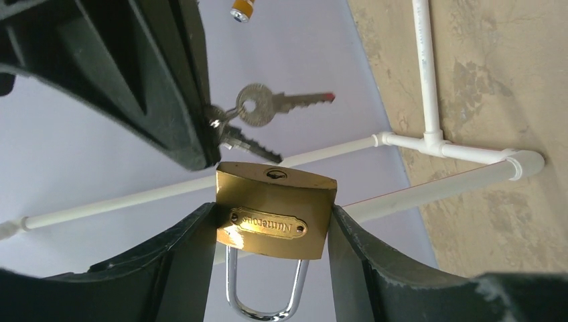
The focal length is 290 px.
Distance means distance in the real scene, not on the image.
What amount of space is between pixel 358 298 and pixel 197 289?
5.9 cm

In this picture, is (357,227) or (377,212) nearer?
(357,227)

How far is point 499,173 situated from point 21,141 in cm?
91.7

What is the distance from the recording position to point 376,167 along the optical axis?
29.60 inches

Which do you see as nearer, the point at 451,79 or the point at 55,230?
the point at 451,79

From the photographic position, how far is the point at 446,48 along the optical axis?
49.7cm

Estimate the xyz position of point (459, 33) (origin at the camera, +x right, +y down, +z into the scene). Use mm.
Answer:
(278, -211, 462)

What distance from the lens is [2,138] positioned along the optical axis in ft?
2.082

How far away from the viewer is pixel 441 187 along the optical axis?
356 millimetres

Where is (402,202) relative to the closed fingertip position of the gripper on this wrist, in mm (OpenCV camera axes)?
(146, 23, 197)

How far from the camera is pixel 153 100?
12.1 centimetres

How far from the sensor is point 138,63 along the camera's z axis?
0.384 feet

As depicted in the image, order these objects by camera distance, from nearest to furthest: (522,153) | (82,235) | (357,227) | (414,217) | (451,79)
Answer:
(357,227), (522,153), (451,79), (82,235), (414,217)

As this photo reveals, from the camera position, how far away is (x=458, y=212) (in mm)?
576

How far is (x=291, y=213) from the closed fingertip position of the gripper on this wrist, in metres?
0.020

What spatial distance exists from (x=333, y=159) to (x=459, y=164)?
11.37 inches

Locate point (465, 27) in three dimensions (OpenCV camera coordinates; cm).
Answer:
(28.0, -21.4, 44.8)

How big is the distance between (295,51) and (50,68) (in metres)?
0.718

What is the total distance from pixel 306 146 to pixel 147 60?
0.631m

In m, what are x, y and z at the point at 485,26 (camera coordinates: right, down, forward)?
(0.288, -0.200, 0.415)

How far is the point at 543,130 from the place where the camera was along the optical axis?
0.375 meters

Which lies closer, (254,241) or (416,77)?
(254,241)

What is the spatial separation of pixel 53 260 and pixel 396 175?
827mm

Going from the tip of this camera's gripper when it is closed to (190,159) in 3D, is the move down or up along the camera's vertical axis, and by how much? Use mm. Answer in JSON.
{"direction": "up", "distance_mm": 26}

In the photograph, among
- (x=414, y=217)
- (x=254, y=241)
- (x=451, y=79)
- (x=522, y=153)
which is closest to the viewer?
(x=254, y=241)

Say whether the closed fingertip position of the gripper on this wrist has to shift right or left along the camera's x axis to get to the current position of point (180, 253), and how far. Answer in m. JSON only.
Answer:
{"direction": "left", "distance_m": 0.025}

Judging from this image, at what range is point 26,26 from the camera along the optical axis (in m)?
0.114
